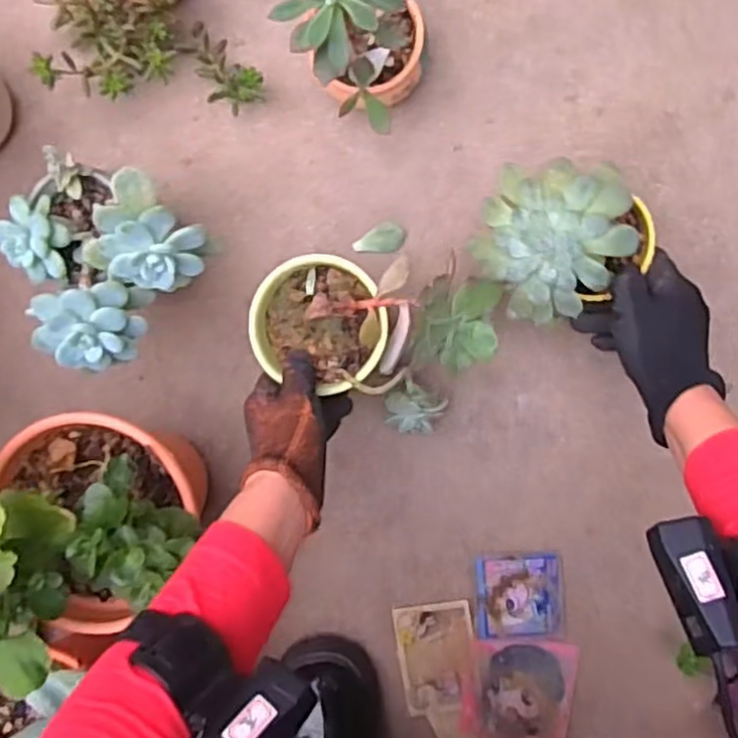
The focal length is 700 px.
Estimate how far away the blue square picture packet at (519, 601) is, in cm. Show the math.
Edge pixels: (474, 597), (563, 597)
True size ≈ 8.3 cm
Size in pixels = 563 − 474 = 89 px
Distance from the camera = focal length × true size / size in pixels = 700 × 8.3 / 89 = 65.3 cm
